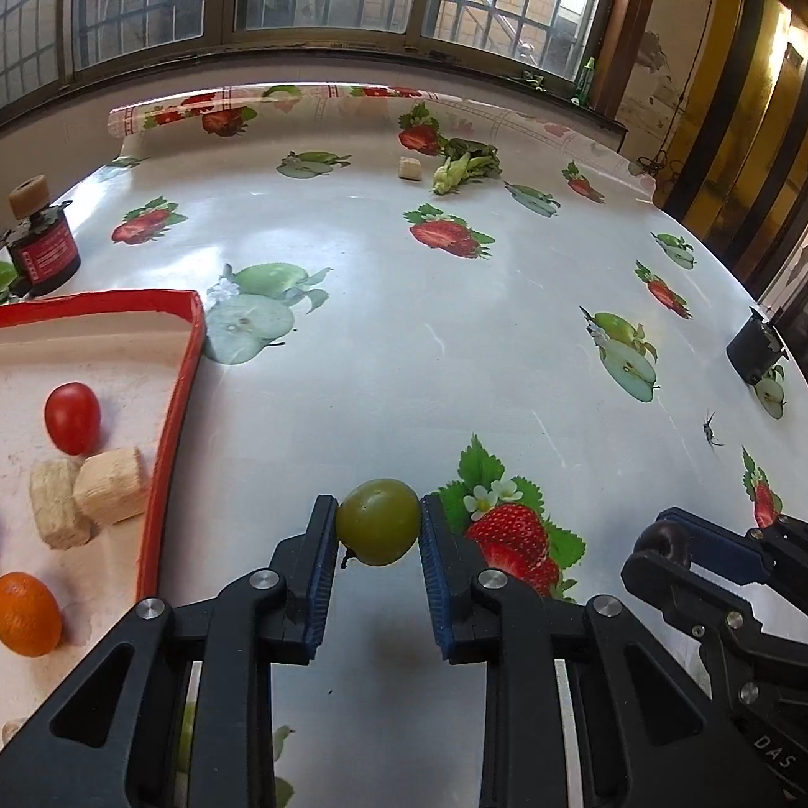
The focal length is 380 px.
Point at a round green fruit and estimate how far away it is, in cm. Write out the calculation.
Pixel: (377, 521)
Opposite edges: (377, 478), (379, 566)
Span in pixels = √((379 − 377)² + (566 − 478)²) = 88 px
Physical span ≈ 2.7 cm
Depth = focal length × physical span / span in pixels = 380 × 2.7 / 88 = 11.7 cm
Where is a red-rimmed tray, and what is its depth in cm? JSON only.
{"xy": [172, 435], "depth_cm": 14.3}
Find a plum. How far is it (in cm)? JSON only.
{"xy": [664, 542], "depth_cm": 10.6}
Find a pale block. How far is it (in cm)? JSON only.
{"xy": [409, 168], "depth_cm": 35.0}
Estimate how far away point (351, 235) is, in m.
0.276
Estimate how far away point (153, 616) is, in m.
0.061
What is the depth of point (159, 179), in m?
0.326
